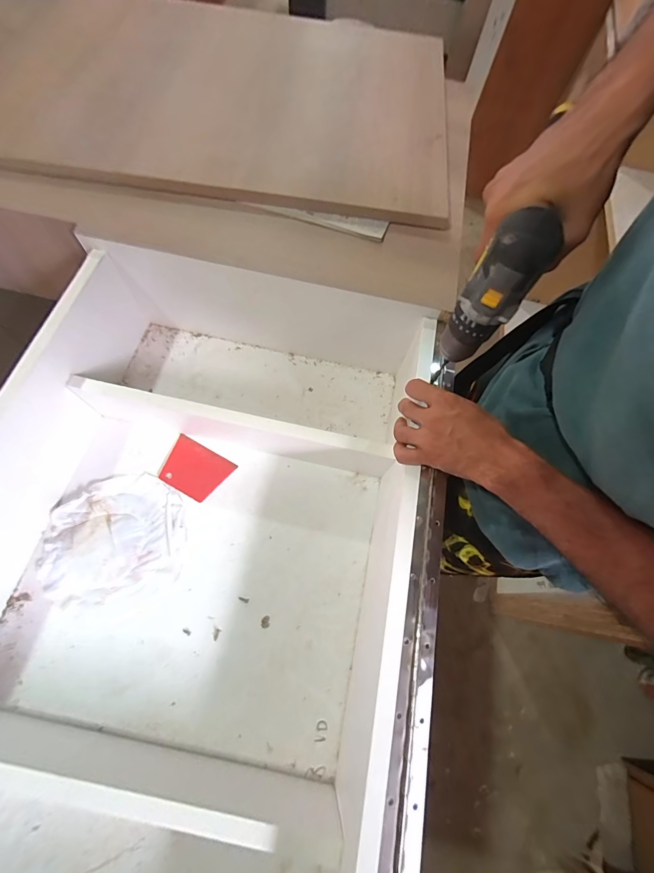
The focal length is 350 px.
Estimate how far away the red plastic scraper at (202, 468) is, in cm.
56.8
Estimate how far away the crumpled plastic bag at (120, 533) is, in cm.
52.0
